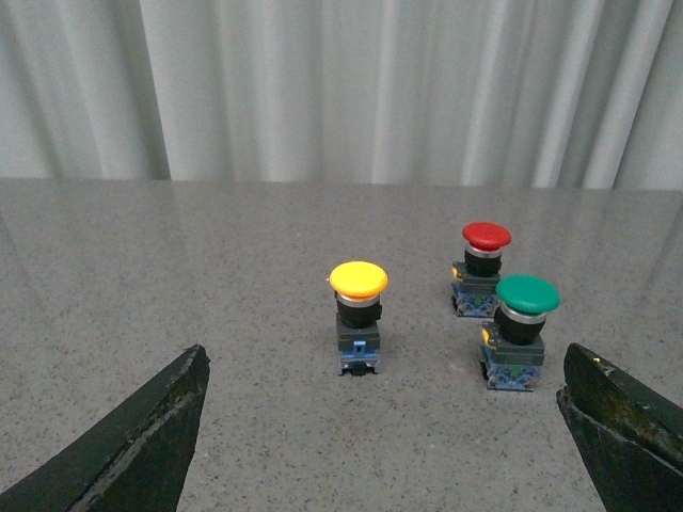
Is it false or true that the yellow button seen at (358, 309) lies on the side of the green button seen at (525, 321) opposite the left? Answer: false
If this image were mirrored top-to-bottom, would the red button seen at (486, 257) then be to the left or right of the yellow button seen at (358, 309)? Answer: right
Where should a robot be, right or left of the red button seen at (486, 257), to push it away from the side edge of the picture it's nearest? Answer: right
